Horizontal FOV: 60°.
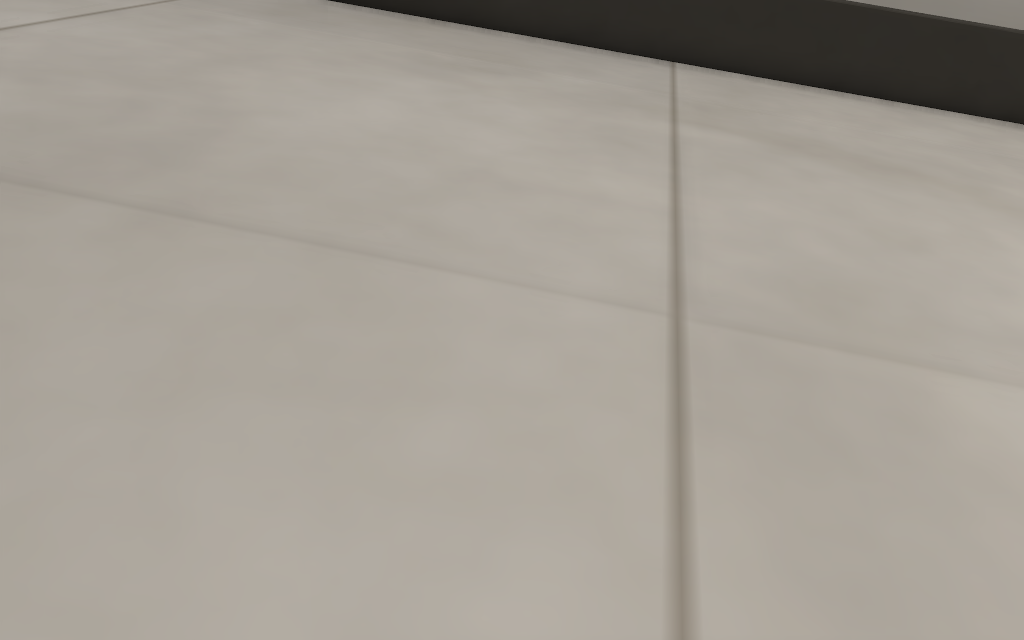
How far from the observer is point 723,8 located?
116.9cm

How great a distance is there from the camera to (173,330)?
35.4 cm

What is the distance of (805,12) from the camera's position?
1155 millimetres

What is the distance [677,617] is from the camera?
9.87 inches

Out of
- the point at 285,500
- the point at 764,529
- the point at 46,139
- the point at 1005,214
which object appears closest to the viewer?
the point at 285,500

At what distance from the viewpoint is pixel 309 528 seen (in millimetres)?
261

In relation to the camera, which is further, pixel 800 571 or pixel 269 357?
pixel 269 357

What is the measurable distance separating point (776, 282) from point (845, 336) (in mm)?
65

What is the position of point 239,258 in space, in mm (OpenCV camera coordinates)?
(-130, -29, 425)

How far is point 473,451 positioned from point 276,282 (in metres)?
0.150

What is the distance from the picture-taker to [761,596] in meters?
0.264

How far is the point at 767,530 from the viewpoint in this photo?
11.55 inches

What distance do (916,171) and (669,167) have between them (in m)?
0.276

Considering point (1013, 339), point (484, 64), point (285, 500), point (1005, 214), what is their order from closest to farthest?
point (285, 500) < point (1013, 339) < point (1005, 214) < point (484, 64)

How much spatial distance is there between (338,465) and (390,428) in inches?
1.14

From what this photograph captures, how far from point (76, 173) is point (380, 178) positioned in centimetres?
17.4

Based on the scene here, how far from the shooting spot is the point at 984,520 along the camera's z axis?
0.318m

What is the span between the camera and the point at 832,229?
0.613 m

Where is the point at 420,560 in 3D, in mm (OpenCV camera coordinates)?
(-26, 69, 256)

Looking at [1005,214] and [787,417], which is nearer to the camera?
[787,417]

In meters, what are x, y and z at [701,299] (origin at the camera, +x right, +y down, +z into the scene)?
(0.099, -0.011, 0.464)

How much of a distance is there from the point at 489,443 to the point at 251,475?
8.2 centimetres

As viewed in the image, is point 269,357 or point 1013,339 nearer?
point 269,357
